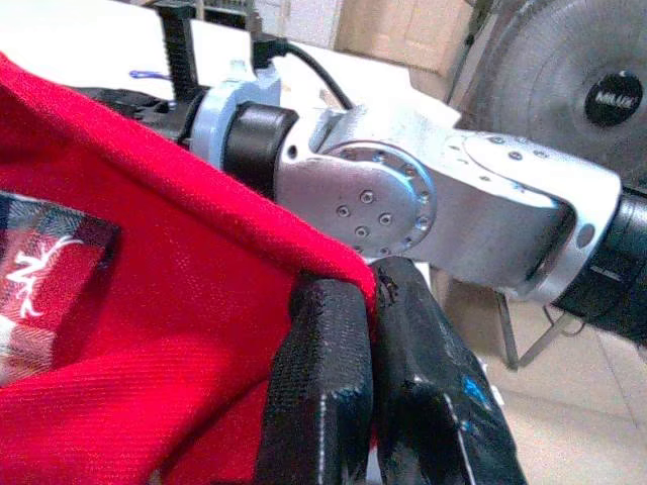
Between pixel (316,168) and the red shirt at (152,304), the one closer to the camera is the red shirt at (152,304).
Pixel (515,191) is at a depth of 6.0 in.
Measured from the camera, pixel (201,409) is 4.0 in away.
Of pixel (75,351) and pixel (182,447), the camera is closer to pixel (182,447).
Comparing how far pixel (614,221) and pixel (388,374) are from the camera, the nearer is pixel (388,374).
